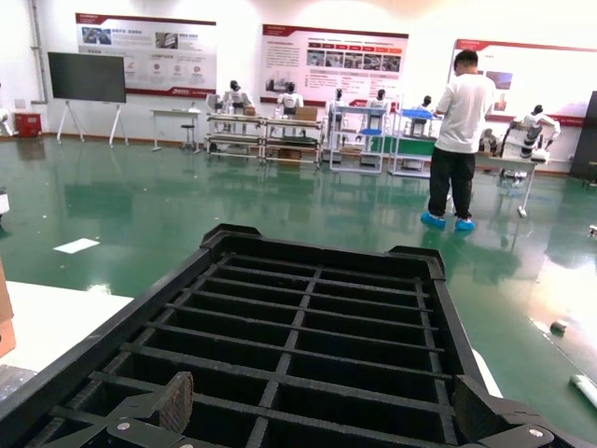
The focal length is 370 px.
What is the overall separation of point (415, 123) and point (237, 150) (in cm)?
332.1

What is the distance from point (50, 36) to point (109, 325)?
8.849 meters

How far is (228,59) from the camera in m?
6.914

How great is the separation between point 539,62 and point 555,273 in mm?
5161

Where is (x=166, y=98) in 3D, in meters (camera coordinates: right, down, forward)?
(-2.673, -2.554, 7.257)

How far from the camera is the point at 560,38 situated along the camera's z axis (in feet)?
20.382

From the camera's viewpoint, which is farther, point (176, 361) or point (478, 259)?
point (478, 259)

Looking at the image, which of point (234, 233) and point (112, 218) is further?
point (112, 218)

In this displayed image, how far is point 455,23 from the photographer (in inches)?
249.05

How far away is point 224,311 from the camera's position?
0.440m

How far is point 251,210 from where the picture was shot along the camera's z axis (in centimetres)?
401.1

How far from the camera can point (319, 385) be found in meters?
0.309

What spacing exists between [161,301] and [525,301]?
2.582 meters

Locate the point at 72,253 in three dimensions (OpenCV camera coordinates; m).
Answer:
(-1.611, 0.190, 2.558)

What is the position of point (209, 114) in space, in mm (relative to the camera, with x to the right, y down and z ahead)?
(-1681, -2070, 6736)

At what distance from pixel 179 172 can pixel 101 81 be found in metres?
2.720

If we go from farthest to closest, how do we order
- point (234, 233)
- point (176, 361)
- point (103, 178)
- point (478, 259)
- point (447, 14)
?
point (447, 14) > point (103, 178) > point (478, 259) > point (234, 233) > point (176, 361)

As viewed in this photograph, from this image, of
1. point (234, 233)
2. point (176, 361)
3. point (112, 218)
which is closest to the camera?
point (176, 361)

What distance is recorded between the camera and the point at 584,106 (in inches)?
252.73

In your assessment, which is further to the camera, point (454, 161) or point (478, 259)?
point (454, 161)

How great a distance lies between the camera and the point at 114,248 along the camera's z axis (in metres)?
2.710

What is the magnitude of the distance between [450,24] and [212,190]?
5115 millimetres

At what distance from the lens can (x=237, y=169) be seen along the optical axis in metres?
6.362
